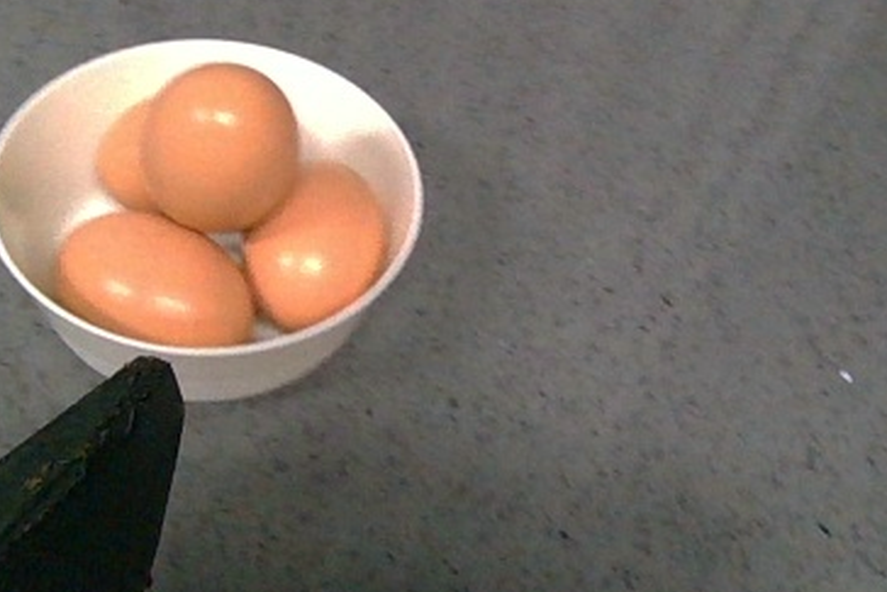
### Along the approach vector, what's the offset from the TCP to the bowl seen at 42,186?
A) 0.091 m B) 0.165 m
B)

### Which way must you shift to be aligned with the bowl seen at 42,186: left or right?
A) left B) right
A)

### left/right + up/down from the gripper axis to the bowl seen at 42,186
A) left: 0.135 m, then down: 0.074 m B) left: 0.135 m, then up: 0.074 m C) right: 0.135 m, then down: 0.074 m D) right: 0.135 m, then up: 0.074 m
A)

